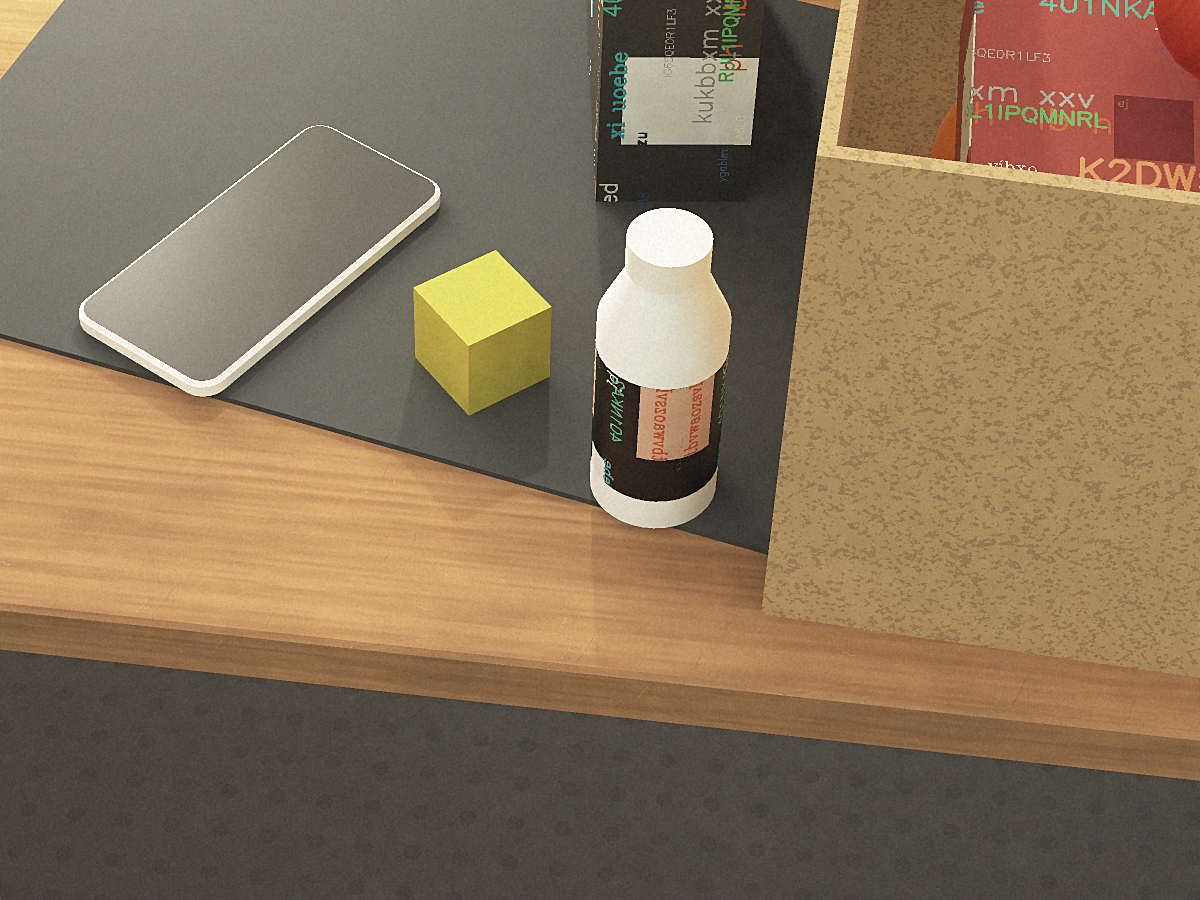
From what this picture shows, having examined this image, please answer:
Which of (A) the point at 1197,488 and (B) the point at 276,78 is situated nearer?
(A) the point at 1197,488

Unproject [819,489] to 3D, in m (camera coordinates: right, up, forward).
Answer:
(0.076, -0.014, 0.907)

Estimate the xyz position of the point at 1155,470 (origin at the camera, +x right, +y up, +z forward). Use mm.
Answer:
(184, -7, 874)

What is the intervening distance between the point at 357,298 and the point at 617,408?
0.164 meters

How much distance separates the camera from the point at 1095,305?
2.708 ft

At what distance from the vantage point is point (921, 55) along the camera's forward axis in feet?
3.868

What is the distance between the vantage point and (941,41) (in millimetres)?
1186

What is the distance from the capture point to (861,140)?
1.138 meters

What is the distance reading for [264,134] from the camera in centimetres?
112.9

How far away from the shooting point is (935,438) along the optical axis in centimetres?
88.0

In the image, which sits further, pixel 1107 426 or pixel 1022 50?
pixel 1022 50

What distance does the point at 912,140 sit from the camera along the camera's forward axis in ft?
3.737

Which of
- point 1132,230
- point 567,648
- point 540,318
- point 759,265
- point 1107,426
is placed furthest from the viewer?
point 759,265

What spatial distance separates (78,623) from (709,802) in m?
0.938

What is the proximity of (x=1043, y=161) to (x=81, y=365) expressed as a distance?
380 mm

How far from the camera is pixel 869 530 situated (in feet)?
3.013

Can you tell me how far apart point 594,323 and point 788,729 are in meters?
0.197
